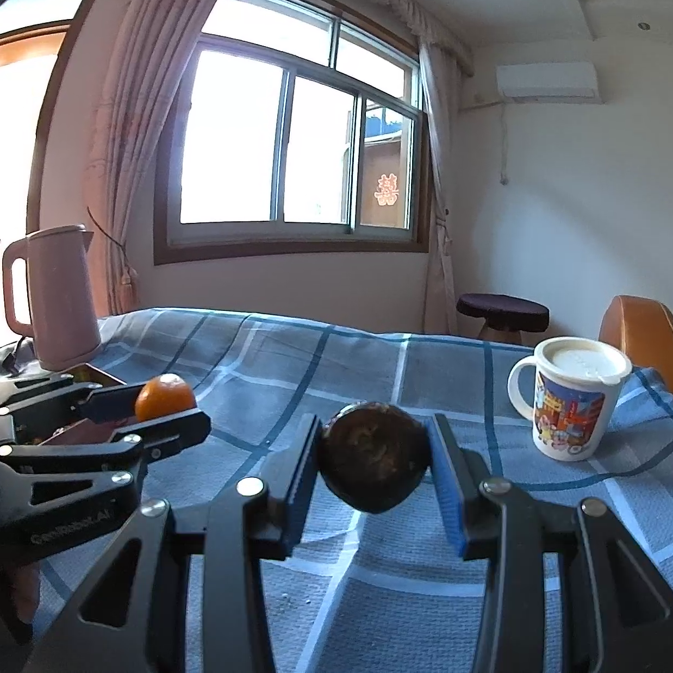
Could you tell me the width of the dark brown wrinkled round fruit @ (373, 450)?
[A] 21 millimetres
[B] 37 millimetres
B

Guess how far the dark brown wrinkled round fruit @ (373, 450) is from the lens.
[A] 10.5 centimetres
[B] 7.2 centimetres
A

